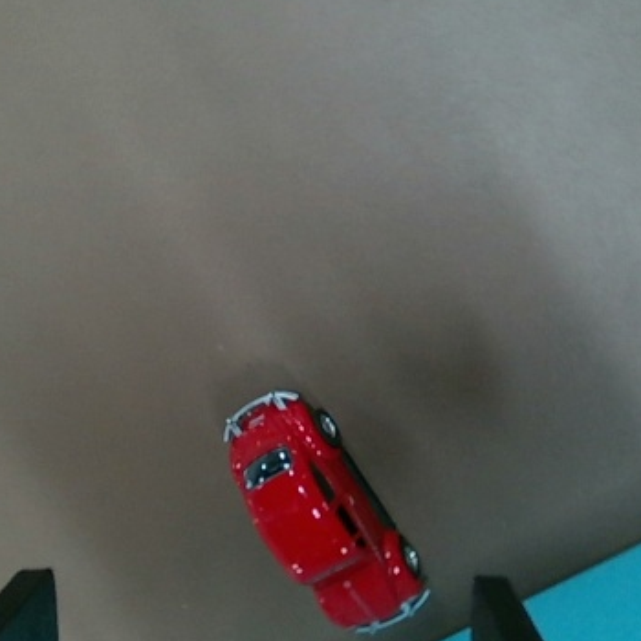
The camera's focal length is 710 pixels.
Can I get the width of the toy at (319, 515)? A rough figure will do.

Approximately 2 in.

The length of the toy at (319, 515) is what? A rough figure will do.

Approximately 4 in.

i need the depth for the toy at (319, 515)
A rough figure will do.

Approximately 11 in.

